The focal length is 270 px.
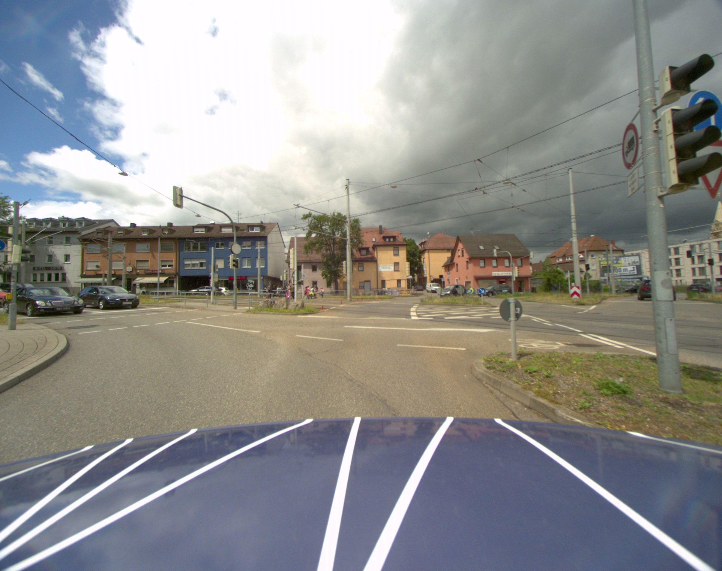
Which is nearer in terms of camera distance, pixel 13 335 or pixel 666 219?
pixel 666 219

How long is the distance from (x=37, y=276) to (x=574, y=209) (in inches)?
2865

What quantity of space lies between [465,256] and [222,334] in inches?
1841

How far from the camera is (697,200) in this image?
8.87 feet

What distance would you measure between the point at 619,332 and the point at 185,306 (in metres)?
21.5

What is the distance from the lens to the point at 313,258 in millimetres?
45176

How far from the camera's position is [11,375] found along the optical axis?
480 centimetres

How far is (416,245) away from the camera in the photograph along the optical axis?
74.8 m

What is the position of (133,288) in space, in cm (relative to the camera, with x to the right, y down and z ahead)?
(-3833, 45, 4572)

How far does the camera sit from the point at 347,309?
16.1 meters

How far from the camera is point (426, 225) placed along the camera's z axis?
16.4m

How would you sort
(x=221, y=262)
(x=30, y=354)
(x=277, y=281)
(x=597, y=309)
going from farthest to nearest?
(x=277, y=281)
(x=221, y=262)
(x=597, y=309)
(x=30, y=354)

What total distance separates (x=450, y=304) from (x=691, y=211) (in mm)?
15522

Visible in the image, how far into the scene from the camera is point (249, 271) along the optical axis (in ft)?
146

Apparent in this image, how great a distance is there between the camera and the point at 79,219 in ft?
148

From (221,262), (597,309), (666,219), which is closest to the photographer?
(666,219)

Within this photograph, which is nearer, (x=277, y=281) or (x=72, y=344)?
(x=72, y=344)

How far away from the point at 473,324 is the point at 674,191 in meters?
8.24

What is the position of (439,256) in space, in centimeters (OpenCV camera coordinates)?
(2068, -748, 7148)

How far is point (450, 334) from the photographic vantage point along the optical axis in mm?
8851

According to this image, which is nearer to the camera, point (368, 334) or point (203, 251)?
point (368, 334)

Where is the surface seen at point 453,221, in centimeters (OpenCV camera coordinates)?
(526, -361, 1544)

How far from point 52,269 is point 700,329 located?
2760 inches
